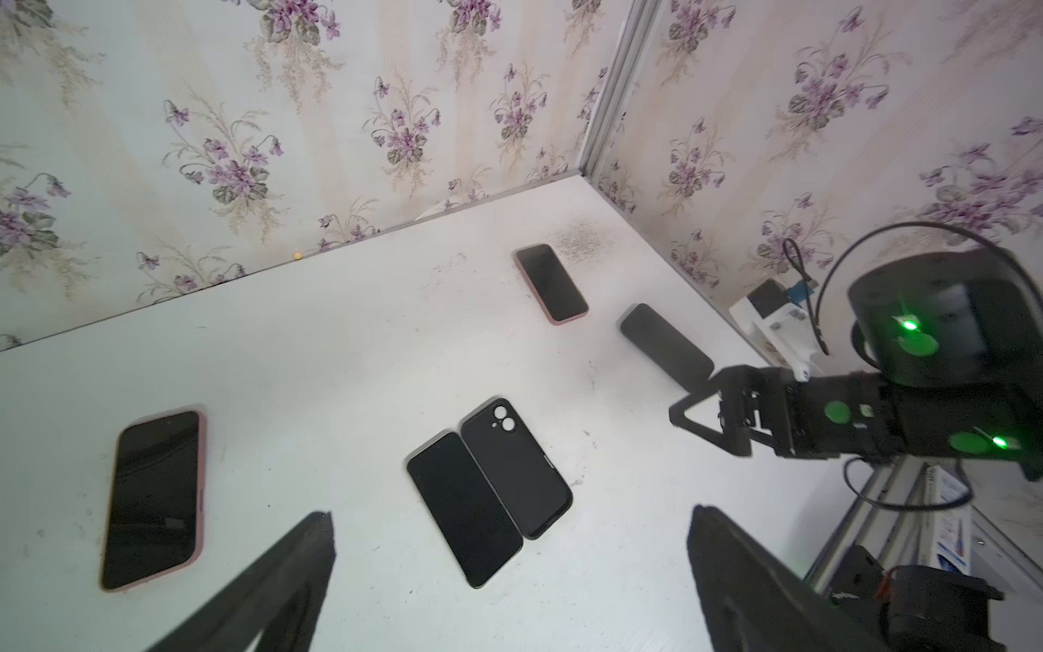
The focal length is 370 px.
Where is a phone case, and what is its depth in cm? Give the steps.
Location: (534, 492)
Edges: (491, 485), (542, 449)
Apparent span = √((542 - 491)² + (485 - 449)²) = 62 px
Actual span ≈ 7.5 cm
Depth = focal length · actual span / apparent span = 370 · 7.5 / 62 = 44.8 cm
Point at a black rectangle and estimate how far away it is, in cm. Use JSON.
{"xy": [472, 519], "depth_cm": 40.9}
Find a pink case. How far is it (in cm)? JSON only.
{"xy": [193, 408], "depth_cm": 42.2}
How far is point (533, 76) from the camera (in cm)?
64.1
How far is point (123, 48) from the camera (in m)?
0.355
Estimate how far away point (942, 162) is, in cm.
45.2
